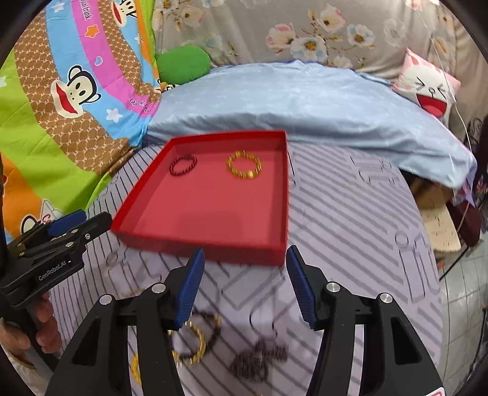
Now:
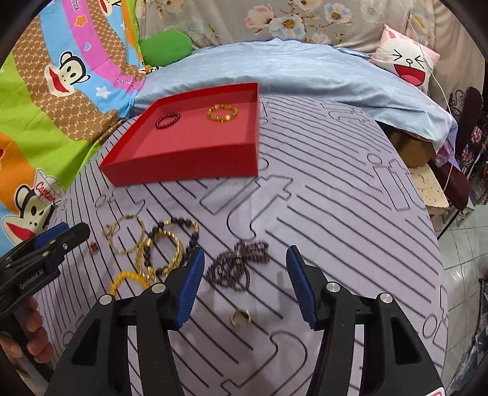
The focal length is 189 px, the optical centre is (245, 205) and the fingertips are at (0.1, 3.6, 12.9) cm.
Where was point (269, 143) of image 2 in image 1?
[296, 219]
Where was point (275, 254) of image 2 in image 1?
[294, 351]
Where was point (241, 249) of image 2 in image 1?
[263, 348]
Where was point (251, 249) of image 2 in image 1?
[272, 349]
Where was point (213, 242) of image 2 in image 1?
[235, 337]
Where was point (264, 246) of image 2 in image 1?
[285, 348]
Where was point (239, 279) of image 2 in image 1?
[259, 372]
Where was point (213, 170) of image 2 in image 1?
[236, 254]
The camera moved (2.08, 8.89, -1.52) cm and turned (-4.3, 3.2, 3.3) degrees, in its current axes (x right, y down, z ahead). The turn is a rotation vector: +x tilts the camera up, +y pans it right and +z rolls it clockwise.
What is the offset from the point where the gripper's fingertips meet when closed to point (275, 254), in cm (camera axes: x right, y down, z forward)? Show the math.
Match in image 1: (294, 351)
Lens distortion: too large to triangulate
Estimated depth ≈ 17.1 cm
Right of the camera ≈ 2.9 cm
Down from the camera ≈ 4.6 cm
Offset = (right, down, depth) - fingertips = (2.9, 4.6, 17.1) - (0.1, 3.6, 12.9) = (2.8, 1.0, 4.2) cm
Would the fingertips close on that exact spot? no
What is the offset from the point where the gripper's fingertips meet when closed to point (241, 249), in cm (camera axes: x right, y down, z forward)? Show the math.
Match in image 1: (263, 348)
Lens distortion: too large to triangulate
Estimated depth ≈ 17.9 cm
Right of the camera = (x - centre x) × depth / focal length = (241 - 245) × 17.9 / 189 = -0.4 cm
Down from the camera = (y - centre y) × depth / focal length = (249 - 205) × 17.9 / 189 = 4.2 cm
Offset = (right, down, depth) - fingertips = (-0.4, 4.2, 17.9) - (0.1, 3.6, 12.9) = (-0.5, 0.6, 5.0) cm
Would the fingertips close on that exact spot? no
